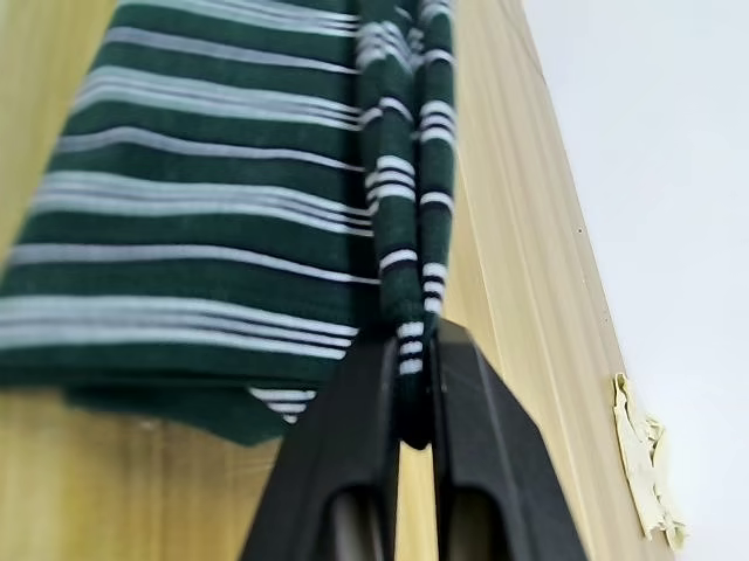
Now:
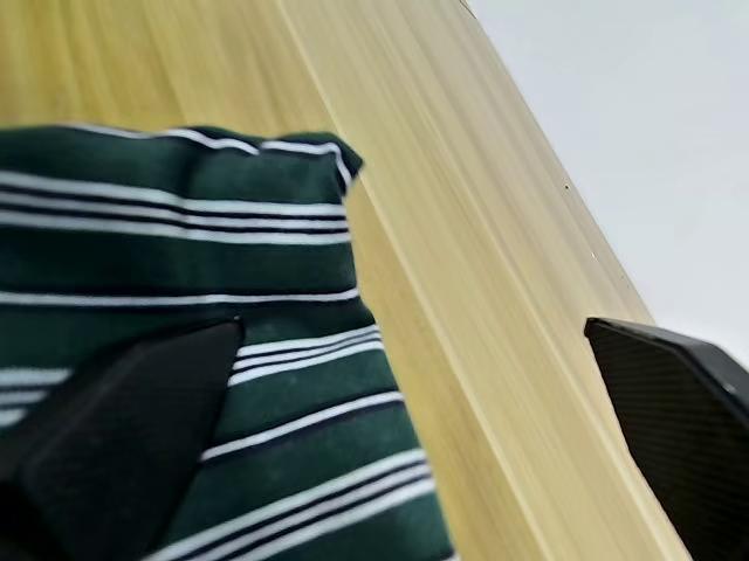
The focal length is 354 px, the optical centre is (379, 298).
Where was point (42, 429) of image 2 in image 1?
on the gripper
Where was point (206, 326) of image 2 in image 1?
on the gripper
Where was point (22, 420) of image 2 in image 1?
on the gripper
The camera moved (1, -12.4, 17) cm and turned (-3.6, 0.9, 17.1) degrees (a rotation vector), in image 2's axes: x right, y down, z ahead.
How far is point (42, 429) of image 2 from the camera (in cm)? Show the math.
In image 1: it moves with the camera, so can't triangulate
Depth ≈ 4.8 cm
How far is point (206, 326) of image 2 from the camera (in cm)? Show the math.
In image 1: it moves with the camera, so can't triangulate
Depth ≈ 8.2 cm
